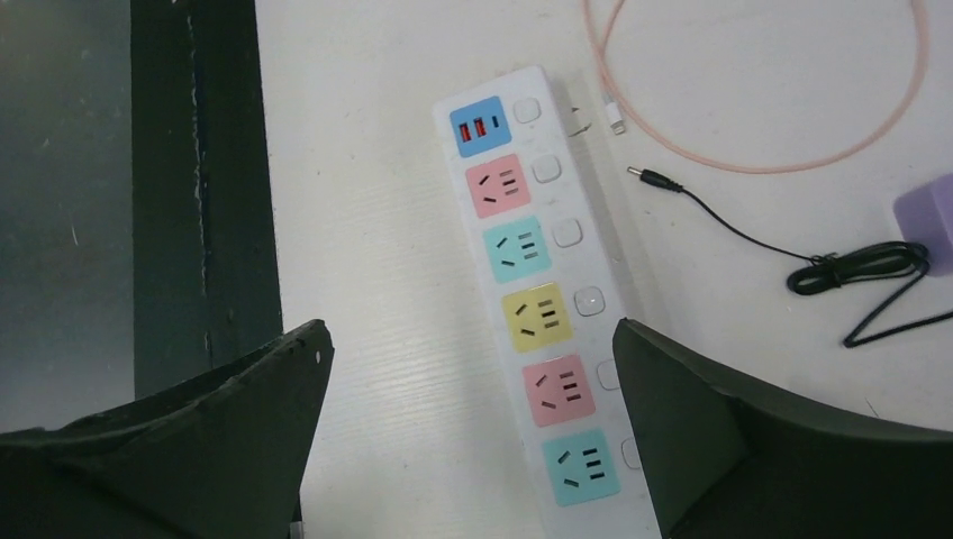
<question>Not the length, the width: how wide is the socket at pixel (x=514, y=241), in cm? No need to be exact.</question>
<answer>3 centimeters</answer>
